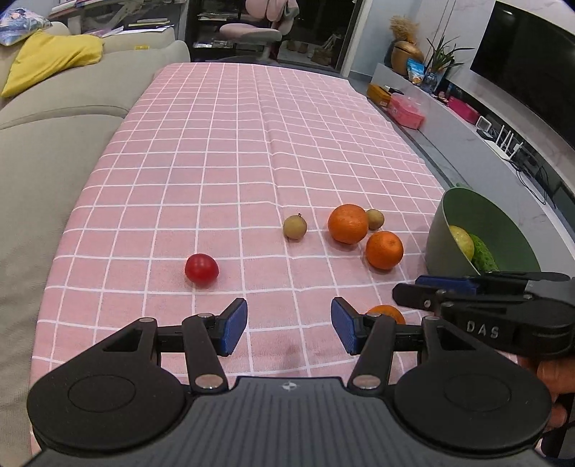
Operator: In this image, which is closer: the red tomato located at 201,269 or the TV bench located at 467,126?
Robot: the red tomato
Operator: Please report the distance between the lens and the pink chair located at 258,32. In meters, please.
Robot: 1.510 meters
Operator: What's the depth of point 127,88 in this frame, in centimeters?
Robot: 54.4 centimeters
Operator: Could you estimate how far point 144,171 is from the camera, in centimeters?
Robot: 32.7 centimeters
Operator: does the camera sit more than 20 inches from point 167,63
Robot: yes
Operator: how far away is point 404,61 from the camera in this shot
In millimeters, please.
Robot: 1858 millimeters
